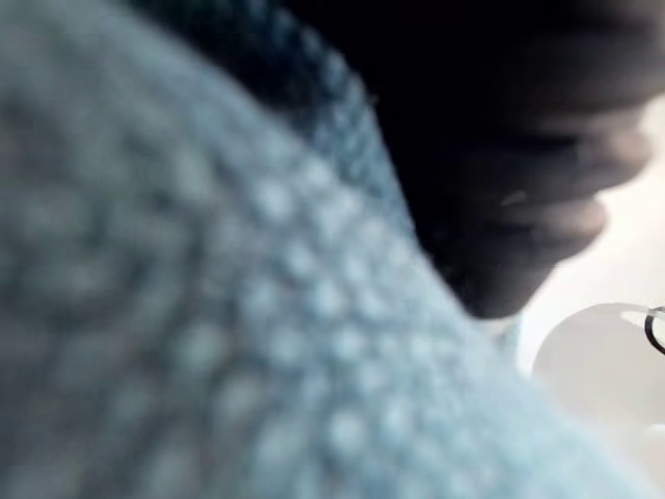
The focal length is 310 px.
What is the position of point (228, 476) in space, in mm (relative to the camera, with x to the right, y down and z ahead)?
(-15, 28, 41)

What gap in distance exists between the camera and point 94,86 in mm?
32

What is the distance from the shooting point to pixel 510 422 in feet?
0.178

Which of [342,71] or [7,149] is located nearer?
[7,149]

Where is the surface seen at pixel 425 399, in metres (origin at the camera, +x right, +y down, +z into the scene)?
(0.016, 0.027, 0.061)

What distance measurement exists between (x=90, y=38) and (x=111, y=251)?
2.0 centimetres

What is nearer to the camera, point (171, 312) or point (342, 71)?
point (171, 312)

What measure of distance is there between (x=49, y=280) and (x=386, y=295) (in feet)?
0.117

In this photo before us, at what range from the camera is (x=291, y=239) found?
3.9 cm

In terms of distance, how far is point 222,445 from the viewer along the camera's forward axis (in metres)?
0.042

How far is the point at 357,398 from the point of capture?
0.050 metres

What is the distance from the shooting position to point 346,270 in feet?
0.136

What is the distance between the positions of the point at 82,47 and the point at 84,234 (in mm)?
18

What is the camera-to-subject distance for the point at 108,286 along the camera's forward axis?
31mm

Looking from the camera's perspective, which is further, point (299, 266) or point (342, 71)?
point (342, 71)

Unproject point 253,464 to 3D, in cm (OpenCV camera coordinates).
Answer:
(-1.2, 2.7, 4.2)

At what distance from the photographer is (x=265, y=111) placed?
0.047m

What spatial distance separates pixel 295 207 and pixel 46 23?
0.093 feet

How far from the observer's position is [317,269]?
0.040 m

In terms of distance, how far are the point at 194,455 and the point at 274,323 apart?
2.2 cm

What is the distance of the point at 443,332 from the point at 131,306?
0.039 meters
